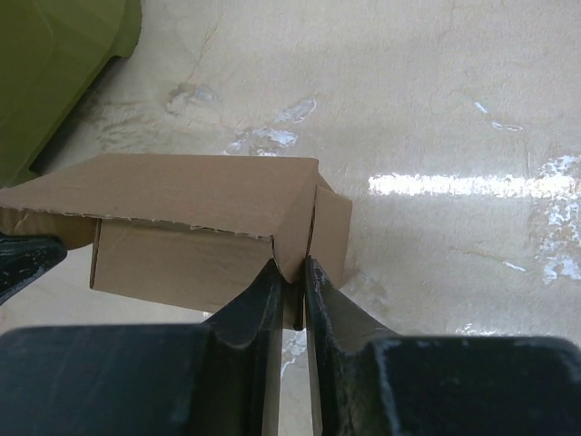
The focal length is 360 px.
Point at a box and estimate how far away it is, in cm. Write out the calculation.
Pixel: (174, 258)
Edge pixels: (173, 304), (176, 155)
Size in pixels = √((176 - 173)² + (304 - 155)²) = 149 px
Physical size ≈ 6.8 cm
Distance from the camera = focal length · physical size / size in pixels = 360 · 6.8 / 149 = 16.4 cm
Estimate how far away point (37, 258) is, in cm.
14.7
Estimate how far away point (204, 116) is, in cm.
26.9
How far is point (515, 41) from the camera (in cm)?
21.3
